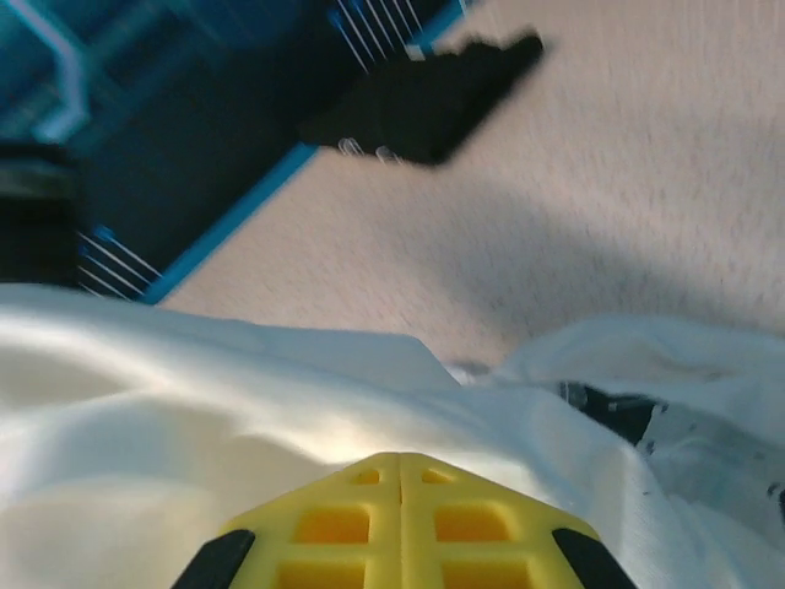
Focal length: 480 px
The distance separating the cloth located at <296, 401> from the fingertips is 4.4cm.
